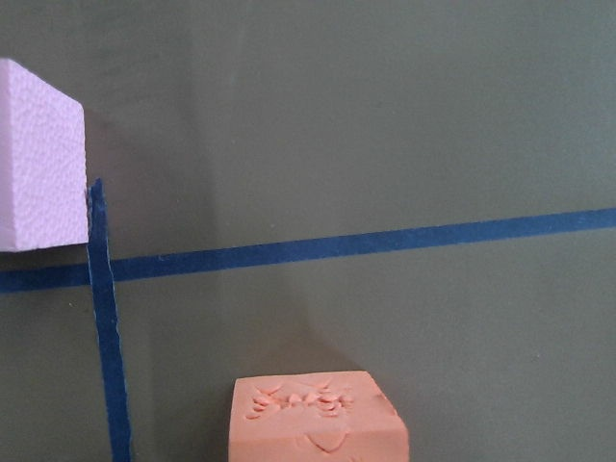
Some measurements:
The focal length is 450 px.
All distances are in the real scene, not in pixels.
distance from the point at (12, 42) to the point at (312, 49)? Answer in a sentence.

distance from the point at (12, 42) to the point at (312, 49) is roughly 0.130 m

Using depth, how far is the point at (160, 47) from the point at (457, 85)? Answer in a sentence.

Measured in 3D, the distance from the point at (160, 47) to the point at (457, 85) is 0.139 m.

Depth estimate for the point at (46, 285), please. Answer in a sentence.

The camera sees the point at (46, 285) at a depth of 0.195 m.

What's the depth to the point at (68, 417)? Answer in a sentence.

The photo places the point at (68, 417) at a depth of 0.197 m.

Depth estimate for the point at (457, 85), please. Answer in a sentence.

From the lens, the point at (457, 85) is about 0.215 m away.

